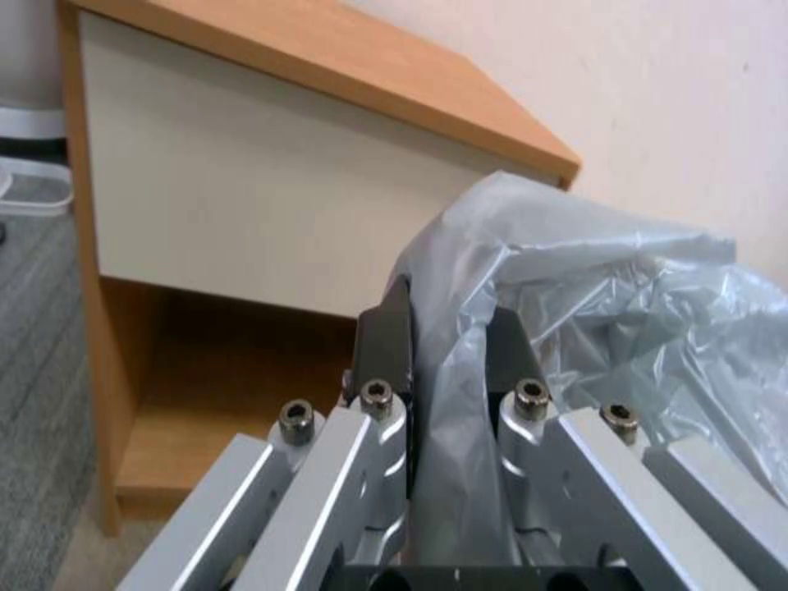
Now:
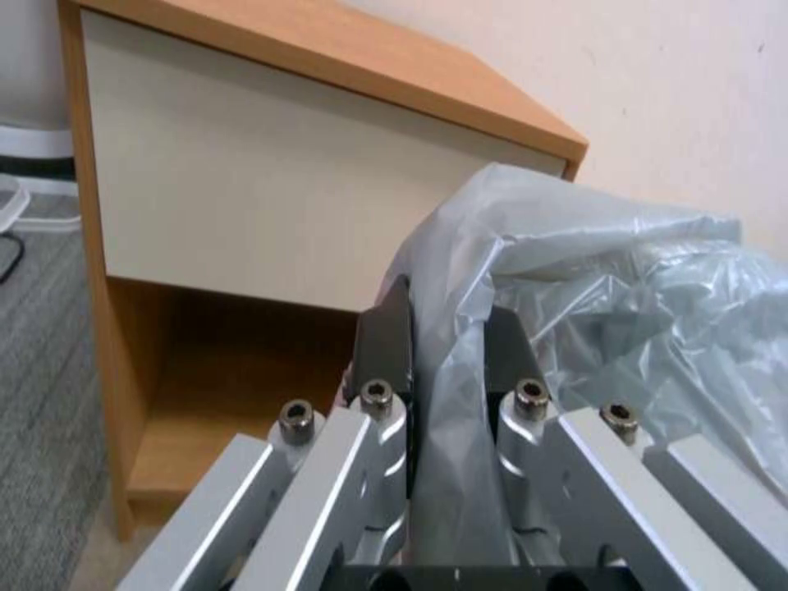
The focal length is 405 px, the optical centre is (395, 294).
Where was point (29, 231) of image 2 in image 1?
[10, 215]
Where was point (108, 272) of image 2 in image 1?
[101, 272]
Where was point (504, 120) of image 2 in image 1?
[501, 137]
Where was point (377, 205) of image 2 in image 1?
[373, 214]
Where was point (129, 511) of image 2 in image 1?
[117, 507]
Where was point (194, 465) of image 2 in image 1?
[184, 462]
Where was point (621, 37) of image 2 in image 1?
[614, 48]
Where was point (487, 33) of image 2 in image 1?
[483, 38]
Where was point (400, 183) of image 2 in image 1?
[397, 194]
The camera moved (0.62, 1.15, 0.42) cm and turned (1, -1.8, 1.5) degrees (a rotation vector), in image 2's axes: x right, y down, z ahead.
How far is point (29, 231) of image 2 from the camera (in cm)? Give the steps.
Same point in image 1: (10, 215)
Lens distortion: small, but non-square pixels can throw off triangulation
Estimated depth ~ 74.0 cm
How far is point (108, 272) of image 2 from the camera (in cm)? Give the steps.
Same point in image 1: (101, 272)
Lens distortion: small
Corrected for the turn = (101, 272) rotated by (-1, 1.8, -1.5) degrees = (120, 287)
Disparity in y = 287 - 272 = 15 px
Pixels from centre = 287 - 294 = -7 px
Depth = (focal length * move down - pixels from centre * move ahead) / disparity = (405 * 1.15 - (-7) * 0.42) / 15 = (465.75 - (-2.94)) / 15 = 468.69 / 15 = 31.2 cm
